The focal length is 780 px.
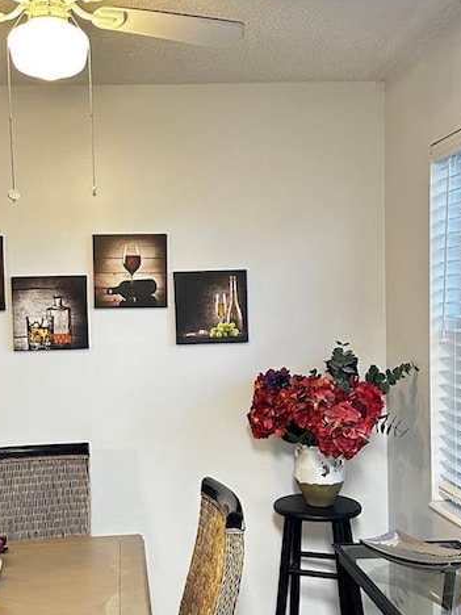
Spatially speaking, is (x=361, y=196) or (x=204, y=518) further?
(x=361, y=196)

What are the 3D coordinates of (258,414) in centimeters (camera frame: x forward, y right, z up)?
(306, 11, -42)

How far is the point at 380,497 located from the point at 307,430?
2.15ft

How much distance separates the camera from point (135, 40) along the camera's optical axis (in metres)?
2.77

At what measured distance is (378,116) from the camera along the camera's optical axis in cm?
346

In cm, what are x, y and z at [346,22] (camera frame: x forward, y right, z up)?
(271, 38, 95)

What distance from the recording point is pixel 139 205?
331 cm

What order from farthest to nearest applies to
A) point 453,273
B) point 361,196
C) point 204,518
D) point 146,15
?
point 361,196, point 453,273, point 204,518, point 146,15

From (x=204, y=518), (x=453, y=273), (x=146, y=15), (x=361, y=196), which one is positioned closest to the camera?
(x=146, y=15)

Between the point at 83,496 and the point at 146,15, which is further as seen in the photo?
the point at 83,496

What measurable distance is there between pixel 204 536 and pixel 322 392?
2.84 feet

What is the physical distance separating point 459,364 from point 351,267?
760 mm

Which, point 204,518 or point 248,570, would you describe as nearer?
point 204,518

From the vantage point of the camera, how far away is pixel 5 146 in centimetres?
324

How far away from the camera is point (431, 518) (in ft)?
9.65

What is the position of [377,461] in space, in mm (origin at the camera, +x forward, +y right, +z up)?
(3437, 642, -679)

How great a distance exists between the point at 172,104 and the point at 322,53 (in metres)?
0.67

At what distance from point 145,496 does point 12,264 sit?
113 centimetres

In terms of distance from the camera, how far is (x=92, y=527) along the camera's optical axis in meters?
3.28

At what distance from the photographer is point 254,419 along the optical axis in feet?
10.1

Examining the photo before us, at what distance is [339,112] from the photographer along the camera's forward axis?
3.44m

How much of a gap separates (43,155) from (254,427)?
1.42 meters

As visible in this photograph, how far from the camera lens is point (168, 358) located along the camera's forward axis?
3315 mm
